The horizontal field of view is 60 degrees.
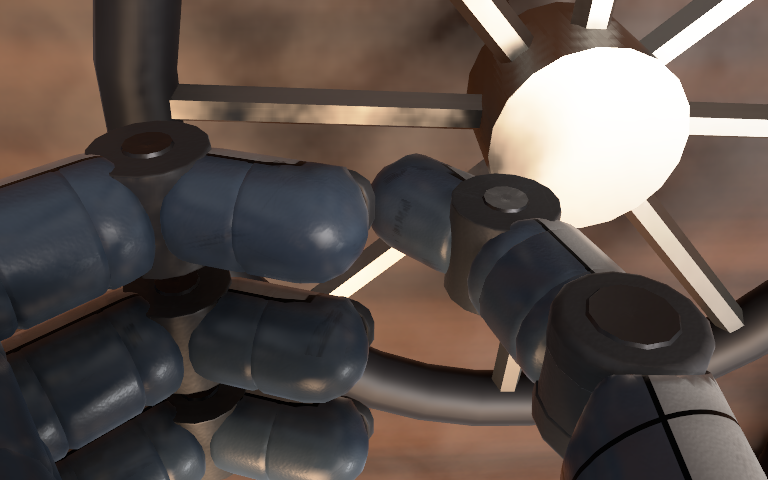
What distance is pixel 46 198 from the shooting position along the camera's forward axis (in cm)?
7.8

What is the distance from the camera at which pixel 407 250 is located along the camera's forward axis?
0.13 meters

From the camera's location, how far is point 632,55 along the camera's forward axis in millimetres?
123

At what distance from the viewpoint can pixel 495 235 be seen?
0.11 meters

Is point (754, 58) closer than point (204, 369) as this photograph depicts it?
No

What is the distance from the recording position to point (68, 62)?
0.18m

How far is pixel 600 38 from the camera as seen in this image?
0.412 feet

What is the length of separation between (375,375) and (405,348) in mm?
73

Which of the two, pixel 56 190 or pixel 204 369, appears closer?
pixel 56 190

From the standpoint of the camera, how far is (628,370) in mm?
85

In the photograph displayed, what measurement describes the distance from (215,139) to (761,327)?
16.0cm

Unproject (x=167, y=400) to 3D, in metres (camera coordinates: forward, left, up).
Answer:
(0.112, 0.036, -0.027)

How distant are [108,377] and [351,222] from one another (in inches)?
1.57

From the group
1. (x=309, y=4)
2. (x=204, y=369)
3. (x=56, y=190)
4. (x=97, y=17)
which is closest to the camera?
(x=56, y=190)

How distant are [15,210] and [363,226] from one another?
0.04 metres

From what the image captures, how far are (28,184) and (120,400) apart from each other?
3.2 centimetres

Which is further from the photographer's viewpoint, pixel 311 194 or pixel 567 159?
pixel 567 159

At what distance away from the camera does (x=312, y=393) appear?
9.6 cm

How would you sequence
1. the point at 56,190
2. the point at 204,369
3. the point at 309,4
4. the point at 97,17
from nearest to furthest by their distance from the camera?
the point at 56,190, the point at 204,369, the point at 97,17, the point at 309,4

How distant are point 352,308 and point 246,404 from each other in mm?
27

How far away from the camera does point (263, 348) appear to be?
0.312ft

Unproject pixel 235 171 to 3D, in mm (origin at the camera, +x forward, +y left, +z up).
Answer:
(84, 19, 9)

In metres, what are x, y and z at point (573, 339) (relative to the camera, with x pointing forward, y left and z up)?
(0.089, -0.025, -0.013)
